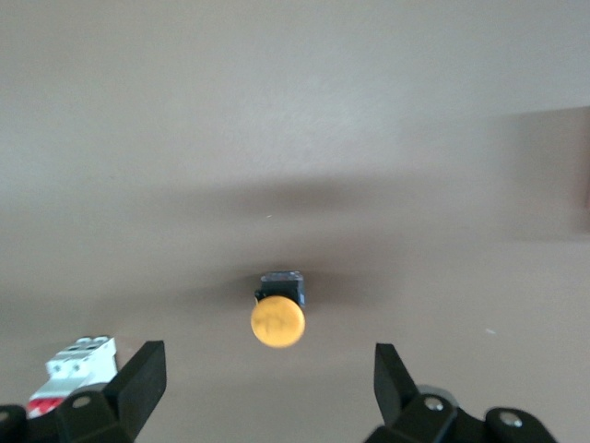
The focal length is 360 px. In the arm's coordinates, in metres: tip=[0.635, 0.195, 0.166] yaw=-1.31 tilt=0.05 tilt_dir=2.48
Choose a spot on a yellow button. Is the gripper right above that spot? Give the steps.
Yellow button: at (277, 320)
Where the gripper would land: (291, 261)
Gap right in the image ~ -0.007 m
Gap up in the image ~ -0.025 m
Image right, in the arm's axes = (cos(yaw), sin(yaw)) = (cos(-1.31), sin(-1.31)) = (0.258, -0.966)
Image up, in the arm's axes = (-sin(yaw), cos(yaw)) = (0.966, 0.258)
Move = gap right * image right + gap up * image up = -0.007 * (0.258, -0.966) + (-0.025) * (0.966, 0.258) = (-0.026, 0.000) m
Goal = tip + move = (0.635, 0.195) + (-0.026, 0.000) = (0.609, 0.195) m
Length of the move = sqrt((-0.026)**2 + 0.000**2) = 0.026 m
Lined up (within 0.02 m)? 0.026 >= 0.02, so no
